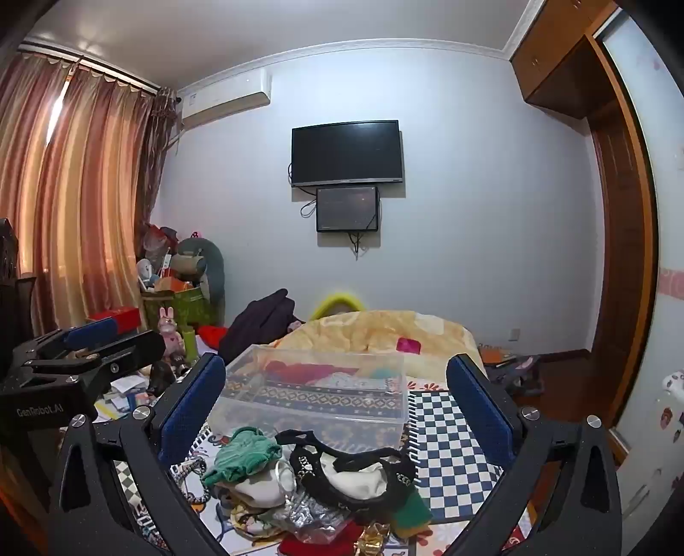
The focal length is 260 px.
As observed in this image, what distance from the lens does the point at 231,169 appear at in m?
1.798

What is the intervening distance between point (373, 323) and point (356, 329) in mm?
68

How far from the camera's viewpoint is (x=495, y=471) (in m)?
0.215

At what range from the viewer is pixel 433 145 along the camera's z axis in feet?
4.936

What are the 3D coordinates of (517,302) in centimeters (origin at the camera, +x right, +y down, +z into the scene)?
(130.0, 13.0, 154.3)

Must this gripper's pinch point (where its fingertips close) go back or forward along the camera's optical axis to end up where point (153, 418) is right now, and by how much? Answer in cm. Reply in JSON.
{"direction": "back", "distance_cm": 6.6}

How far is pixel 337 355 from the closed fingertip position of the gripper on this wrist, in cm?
29.1

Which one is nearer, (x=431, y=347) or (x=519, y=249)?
(x=431, y=347)

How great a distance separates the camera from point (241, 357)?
1.280 feet

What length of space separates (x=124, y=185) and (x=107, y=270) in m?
0.654

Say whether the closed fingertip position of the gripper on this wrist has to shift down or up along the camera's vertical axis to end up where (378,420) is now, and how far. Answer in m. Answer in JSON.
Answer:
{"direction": "down", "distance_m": 0.105}

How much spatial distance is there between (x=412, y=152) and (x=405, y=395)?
1661 mm

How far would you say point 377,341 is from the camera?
89.0cm

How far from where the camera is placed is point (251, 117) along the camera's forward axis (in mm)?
1709

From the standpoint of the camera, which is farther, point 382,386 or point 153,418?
point 382,386

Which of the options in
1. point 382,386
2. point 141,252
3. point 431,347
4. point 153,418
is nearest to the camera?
point 153,418

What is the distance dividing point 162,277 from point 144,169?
993 mm

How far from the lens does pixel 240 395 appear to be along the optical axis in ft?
1.224

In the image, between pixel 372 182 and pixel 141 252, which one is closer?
pixel 372 182

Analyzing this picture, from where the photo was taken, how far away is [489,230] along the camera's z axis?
1.517 m

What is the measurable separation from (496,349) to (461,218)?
0.900 m

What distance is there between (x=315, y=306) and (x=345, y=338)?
911 mm

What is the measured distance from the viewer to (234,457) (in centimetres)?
19.9

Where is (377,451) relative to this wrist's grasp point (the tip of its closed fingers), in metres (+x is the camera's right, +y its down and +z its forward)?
(0.043, 0.133, 0.098)

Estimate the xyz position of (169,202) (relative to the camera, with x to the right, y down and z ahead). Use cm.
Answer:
(-145.7, -72.5, 194.6)

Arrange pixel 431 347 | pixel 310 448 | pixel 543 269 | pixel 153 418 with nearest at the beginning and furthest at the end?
pixel 153 418, pixel 310 448, pixel 431 347, pixel 543 269

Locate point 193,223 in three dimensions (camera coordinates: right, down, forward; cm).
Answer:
(-116.1, -49.3, 192.3)
